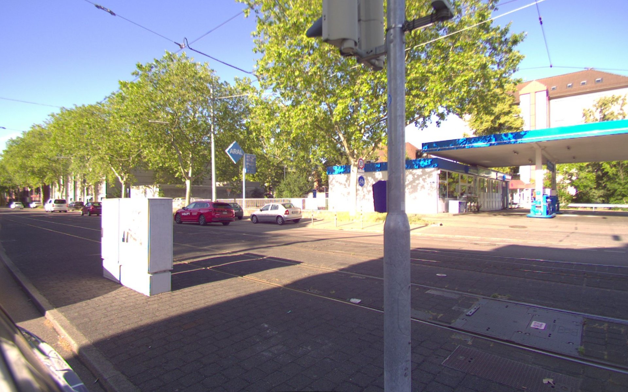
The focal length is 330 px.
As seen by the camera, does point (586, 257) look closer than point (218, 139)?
Yes

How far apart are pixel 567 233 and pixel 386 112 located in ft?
49.8

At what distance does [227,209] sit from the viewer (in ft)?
61.3

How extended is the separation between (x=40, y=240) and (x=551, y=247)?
17589 mm

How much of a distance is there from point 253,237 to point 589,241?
11985mm

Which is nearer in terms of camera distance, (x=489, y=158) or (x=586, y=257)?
(x=586, y=257)

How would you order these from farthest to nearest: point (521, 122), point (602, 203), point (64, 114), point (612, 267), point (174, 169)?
point (64, 114) > point (521, 122) > point (602, 203) > point (174, 169) > point (612, 267)

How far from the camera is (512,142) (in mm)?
19547

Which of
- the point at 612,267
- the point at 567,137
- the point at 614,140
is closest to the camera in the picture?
the point at 612,267

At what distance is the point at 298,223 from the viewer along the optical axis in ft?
72.9

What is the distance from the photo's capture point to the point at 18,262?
7684 millimetres

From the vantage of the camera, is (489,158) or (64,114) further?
(64,114)

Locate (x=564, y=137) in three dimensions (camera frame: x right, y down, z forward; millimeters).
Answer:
(14005, -3074, 17938)

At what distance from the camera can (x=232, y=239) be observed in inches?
453

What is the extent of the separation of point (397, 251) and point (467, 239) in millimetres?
5420

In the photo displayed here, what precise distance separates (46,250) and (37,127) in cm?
7045

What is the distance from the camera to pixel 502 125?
52037mm

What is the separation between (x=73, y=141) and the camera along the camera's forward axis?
40.3m

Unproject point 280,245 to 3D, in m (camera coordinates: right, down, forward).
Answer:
(-0.88, 1.49, 9.93)

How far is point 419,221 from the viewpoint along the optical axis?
18.7m

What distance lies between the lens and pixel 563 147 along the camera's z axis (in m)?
21.6

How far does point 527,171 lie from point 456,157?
31.8 meters

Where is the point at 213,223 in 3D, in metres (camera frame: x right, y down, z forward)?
(-5.41, 1.59, 18.46)
